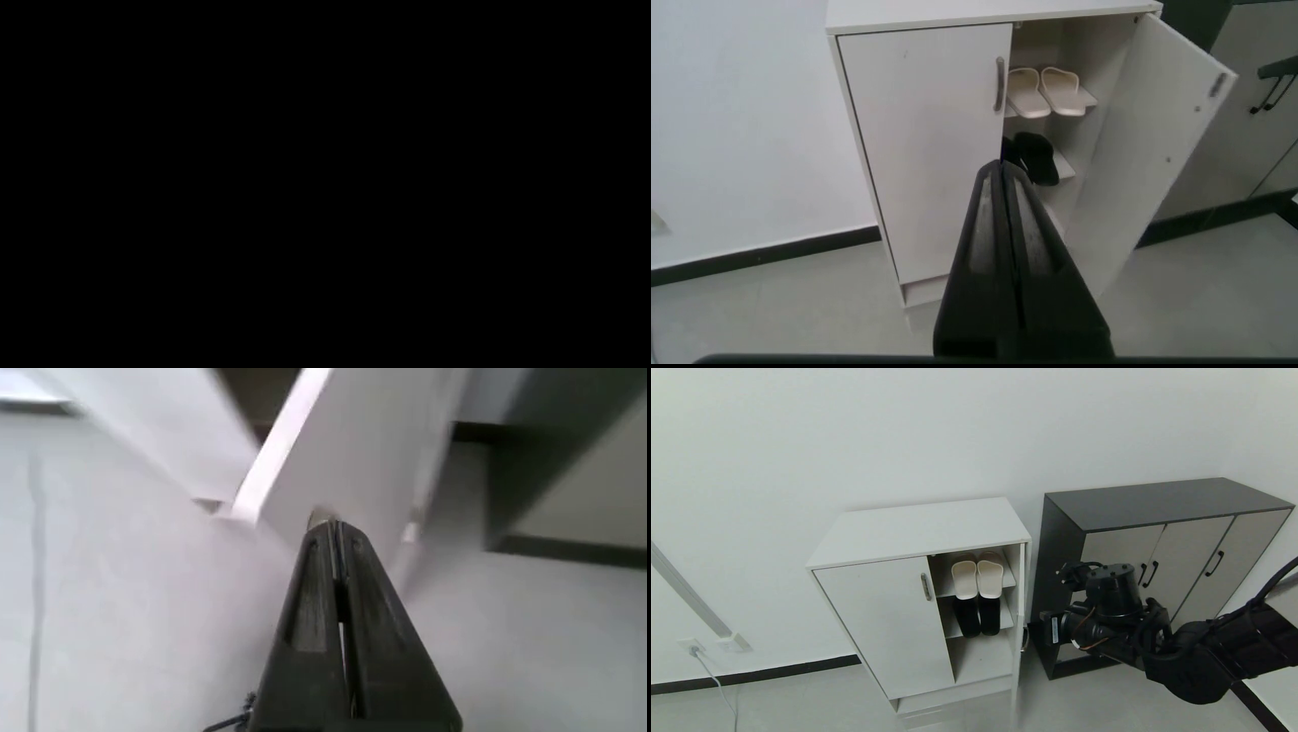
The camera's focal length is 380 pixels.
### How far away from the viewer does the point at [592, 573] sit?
81.6cm

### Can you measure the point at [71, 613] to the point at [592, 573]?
133.4cm

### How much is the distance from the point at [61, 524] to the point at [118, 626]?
37.3cm

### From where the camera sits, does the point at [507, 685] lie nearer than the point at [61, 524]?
yes

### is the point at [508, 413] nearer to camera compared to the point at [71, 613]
yes

